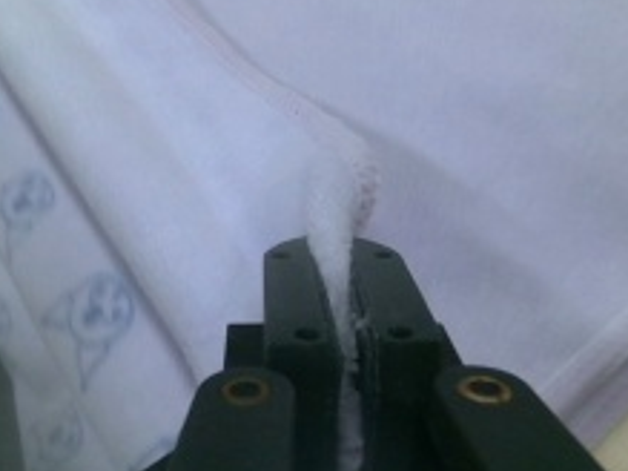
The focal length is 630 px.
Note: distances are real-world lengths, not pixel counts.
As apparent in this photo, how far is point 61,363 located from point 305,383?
100 millimetres

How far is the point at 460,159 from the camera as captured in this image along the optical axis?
15.5 cm

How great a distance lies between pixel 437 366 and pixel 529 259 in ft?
0.209

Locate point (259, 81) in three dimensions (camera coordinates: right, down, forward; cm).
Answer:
(-1.5, -4.0, 16.5)

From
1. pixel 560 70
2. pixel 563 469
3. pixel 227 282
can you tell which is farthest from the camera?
pixel 560 70

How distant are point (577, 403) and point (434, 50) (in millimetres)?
101

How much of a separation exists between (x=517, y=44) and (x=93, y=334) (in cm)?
13.4

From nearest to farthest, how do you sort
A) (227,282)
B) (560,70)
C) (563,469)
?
(563,469)
(227,282)
(560,70)

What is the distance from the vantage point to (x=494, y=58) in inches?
6.71

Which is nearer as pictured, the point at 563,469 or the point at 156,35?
the point at 563,469

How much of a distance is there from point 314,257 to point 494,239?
0.052 metres

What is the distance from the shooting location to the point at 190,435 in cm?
6.2

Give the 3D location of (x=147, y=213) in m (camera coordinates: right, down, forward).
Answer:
(-0.040, -0.005, 0.148)

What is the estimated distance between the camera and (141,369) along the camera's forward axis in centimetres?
13.9

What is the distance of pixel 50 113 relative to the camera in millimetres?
175

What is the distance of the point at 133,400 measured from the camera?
5.28 inches

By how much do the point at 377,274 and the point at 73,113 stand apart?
0.382ft

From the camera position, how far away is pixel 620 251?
0.131 meters

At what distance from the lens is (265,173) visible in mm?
140

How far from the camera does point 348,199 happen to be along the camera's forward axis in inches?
4.63

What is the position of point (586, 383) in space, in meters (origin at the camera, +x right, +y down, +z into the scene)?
(0.051, 0.028, 0.120)

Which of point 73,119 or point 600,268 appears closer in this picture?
point 600,268

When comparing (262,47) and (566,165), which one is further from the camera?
(262,47)
